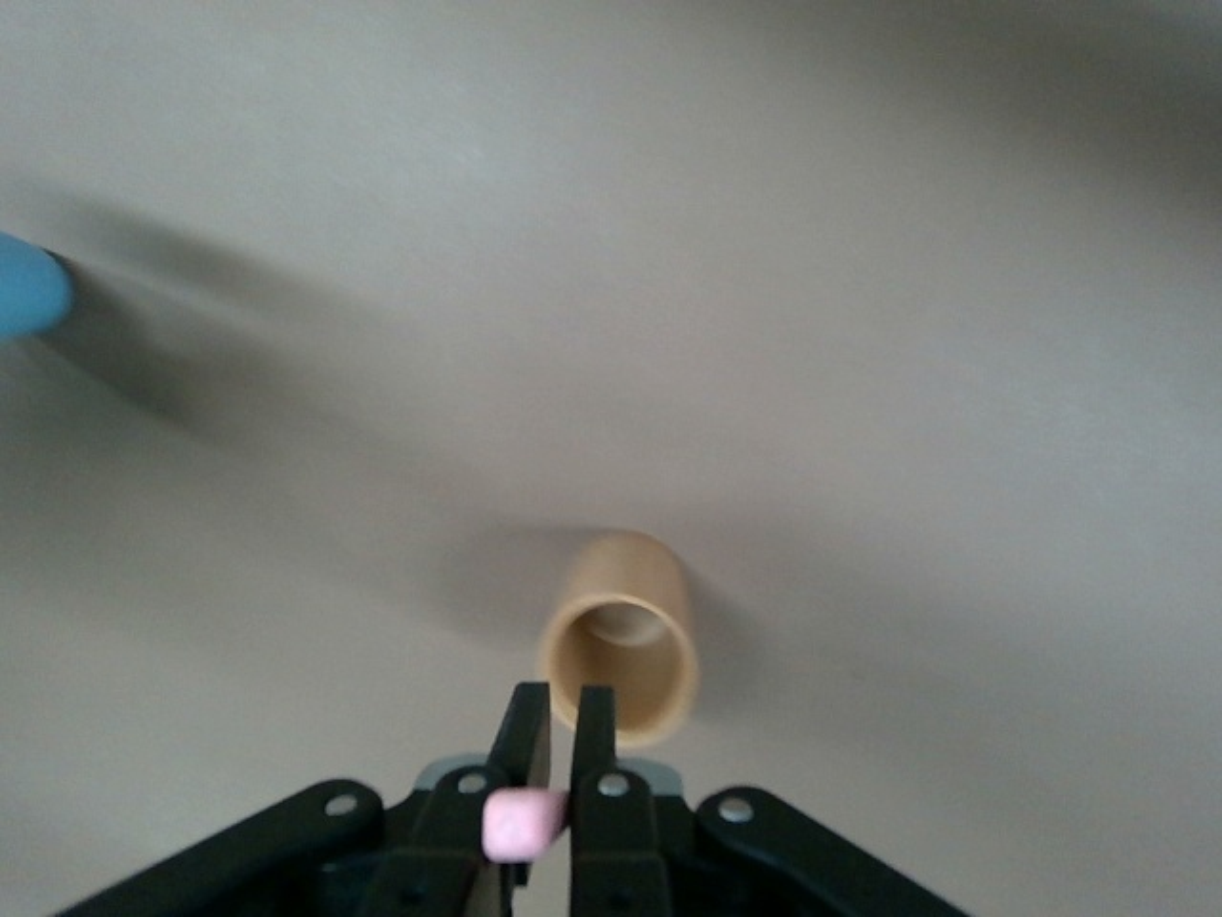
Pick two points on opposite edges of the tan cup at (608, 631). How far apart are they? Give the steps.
Physical span ~ 7.9 cm
Edge pixels: (555, 612), (697, 663)
Apparent span = sqrt((697 - 555)**2 + (663 - 612)**2) = 151 px
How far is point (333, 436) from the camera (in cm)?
48.6
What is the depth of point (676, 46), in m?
0.44
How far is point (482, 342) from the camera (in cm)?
47.2
